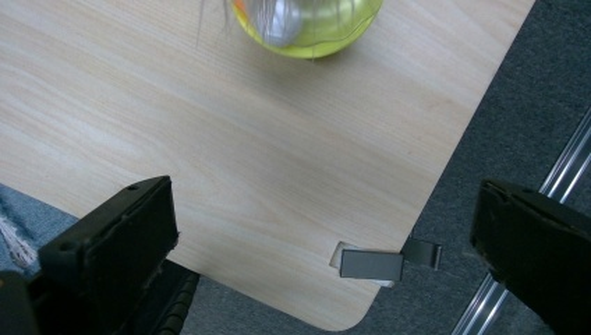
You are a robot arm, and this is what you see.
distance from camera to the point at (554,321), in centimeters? approx. 6.3 centimeters
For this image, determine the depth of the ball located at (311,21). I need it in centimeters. approx. 15.6 centimeters
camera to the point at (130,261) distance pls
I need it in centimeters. approx. 6.6 centimeters
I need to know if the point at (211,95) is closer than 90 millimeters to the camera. nope
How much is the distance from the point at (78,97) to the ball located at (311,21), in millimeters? approx. 166 millimeters
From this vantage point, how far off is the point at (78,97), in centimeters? approx. 20.6 centimeters
